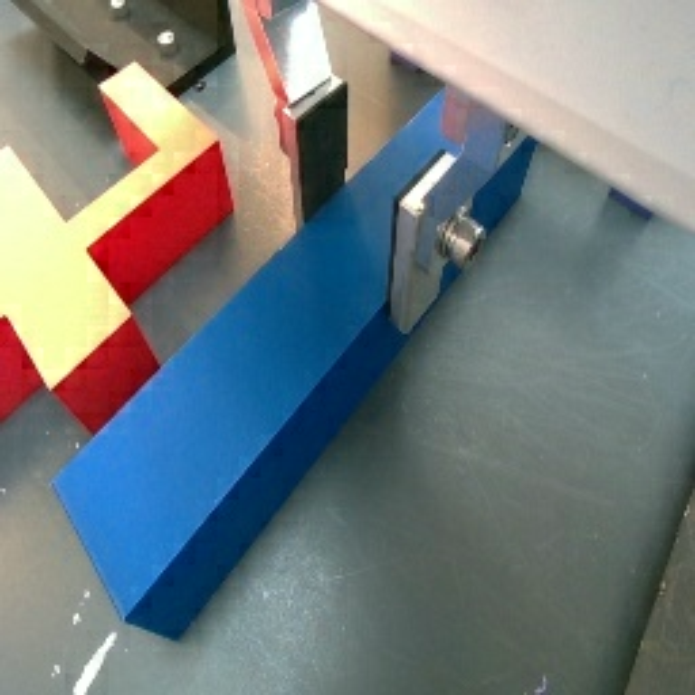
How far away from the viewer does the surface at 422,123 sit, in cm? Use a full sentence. The surface at 422,123 appears at a camera distance of 18.3 cm.
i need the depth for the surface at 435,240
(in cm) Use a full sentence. From the viewpoint of this photo, the surface at 435,240 is 12.5 cm away.
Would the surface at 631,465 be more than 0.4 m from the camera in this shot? no
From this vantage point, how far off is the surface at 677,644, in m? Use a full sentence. Along the camera's viewing axis, the surface at 677,644 is 0.113 m out.
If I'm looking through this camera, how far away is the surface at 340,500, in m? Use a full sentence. In this image, the depth of the surface at 340,500 is roughly 0.145 m.
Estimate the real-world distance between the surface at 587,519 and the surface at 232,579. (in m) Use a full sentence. The estimated distance from the surface at 232,579 to the surface at 587,519 is 0.118 m.
